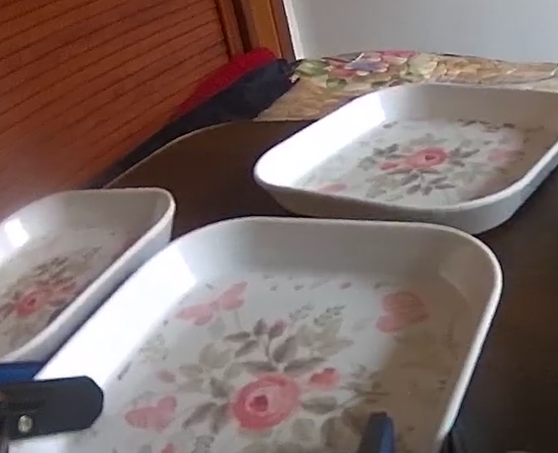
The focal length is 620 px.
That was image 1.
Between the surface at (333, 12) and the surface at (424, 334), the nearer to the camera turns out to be the surface at (424, 334).
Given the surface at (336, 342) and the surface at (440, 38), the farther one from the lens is the surface at (440, 38).
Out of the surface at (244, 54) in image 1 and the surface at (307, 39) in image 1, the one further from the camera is the surface at (307, 39) in image 1.
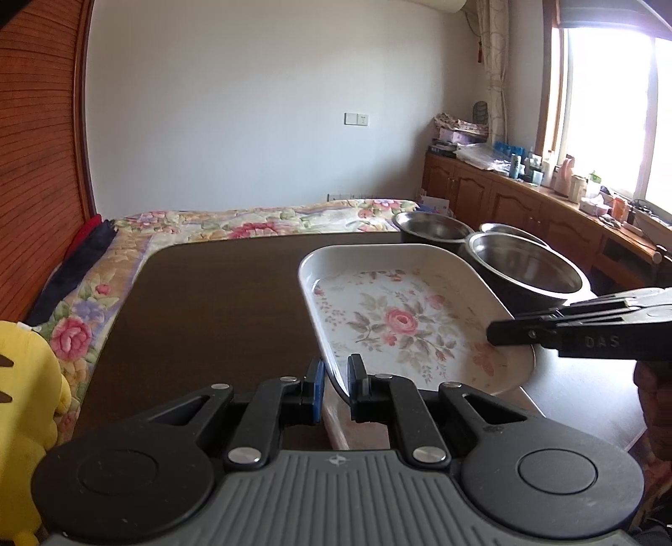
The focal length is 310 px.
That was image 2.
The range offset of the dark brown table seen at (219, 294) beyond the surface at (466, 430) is 0.3m.
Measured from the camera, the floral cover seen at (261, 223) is 1.2m away.
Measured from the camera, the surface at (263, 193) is 2.0m away.
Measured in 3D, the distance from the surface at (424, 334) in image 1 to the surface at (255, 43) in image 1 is 1.2m.
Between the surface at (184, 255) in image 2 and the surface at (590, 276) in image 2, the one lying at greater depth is the surface at (590, 276) in image 2.
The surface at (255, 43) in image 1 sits 1.4m from the camera.
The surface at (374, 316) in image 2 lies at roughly 0.2m from the camera.
